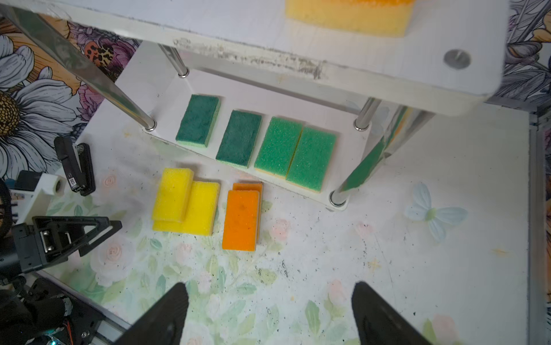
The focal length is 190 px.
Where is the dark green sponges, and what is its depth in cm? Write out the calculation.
Position in the image: (199, 121)
Edge pixels: (190, 145), (207, 95)
Span in the image = sqrt((207 - 190)**2 + (145 - 95)**2) = 53 px
Physical span ~ 11.8 cm
Distance from the camera = focal length * physical span / span in the image = 190 * 11.8 / 53 = 42.3 cm
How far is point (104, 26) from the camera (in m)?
0.159
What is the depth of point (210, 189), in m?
0.448
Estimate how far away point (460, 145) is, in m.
0.431
